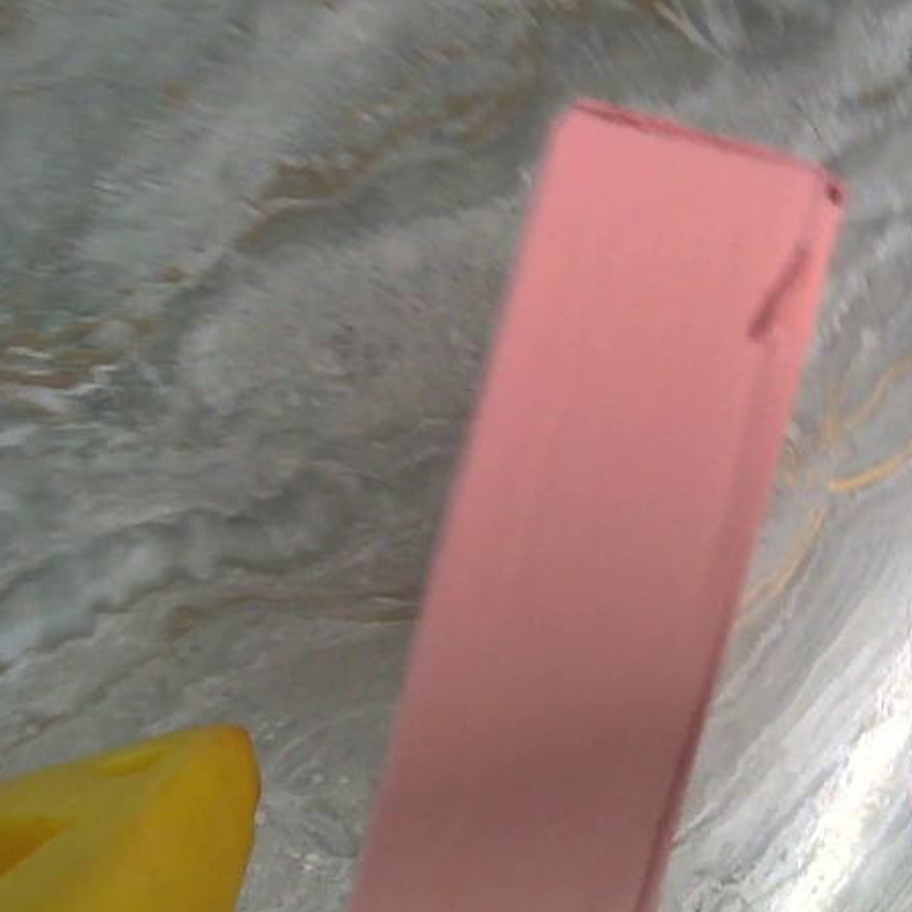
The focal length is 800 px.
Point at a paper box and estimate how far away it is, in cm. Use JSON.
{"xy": [615, 532], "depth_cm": 11.1}
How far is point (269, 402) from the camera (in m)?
0.212
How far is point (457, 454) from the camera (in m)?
0.213
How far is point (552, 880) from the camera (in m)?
0.111
